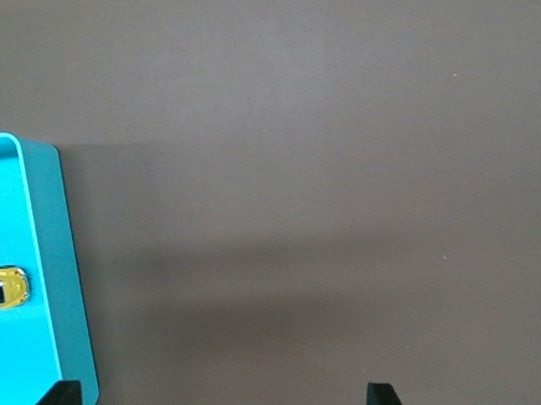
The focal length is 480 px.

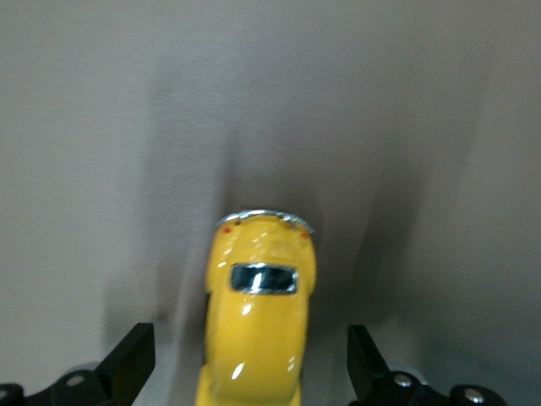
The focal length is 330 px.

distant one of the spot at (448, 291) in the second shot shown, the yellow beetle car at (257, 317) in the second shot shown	the spot at (448, 291) in the second shot shown
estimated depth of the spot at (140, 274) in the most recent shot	14.0 cm
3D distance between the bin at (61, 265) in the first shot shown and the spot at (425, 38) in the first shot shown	43.3 cm
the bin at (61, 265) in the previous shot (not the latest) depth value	45.6 cm
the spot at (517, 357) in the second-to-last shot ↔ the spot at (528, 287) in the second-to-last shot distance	8.3 cm
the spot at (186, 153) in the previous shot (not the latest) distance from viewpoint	51.4 cm
